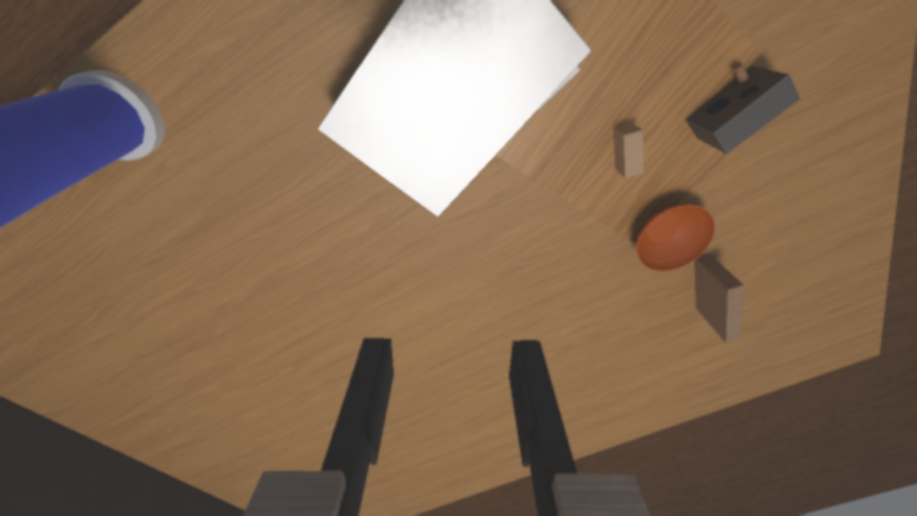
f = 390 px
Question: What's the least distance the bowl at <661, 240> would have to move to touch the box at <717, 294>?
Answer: 0.034 m

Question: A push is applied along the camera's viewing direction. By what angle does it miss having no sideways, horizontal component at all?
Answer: 34 deg

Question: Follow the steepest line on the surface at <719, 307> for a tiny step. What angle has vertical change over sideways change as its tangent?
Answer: 89 deg

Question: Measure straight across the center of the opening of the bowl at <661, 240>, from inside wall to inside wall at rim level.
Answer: 0.102 m

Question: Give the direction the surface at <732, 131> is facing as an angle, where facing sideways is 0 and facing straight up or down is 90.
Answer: 89 deg

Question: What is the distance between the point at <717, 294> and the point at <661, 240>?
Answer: 0.111 m

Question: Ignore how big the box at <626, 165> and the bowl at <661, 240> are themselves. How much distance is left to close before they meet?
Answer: 0.065 m

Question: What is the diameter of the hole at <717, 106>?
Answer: 0.024 m

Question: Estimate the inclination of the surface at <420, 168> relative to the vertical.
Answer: 90 deg

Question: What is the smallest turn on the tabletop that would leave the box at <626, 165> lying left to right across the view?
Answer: 74 deg

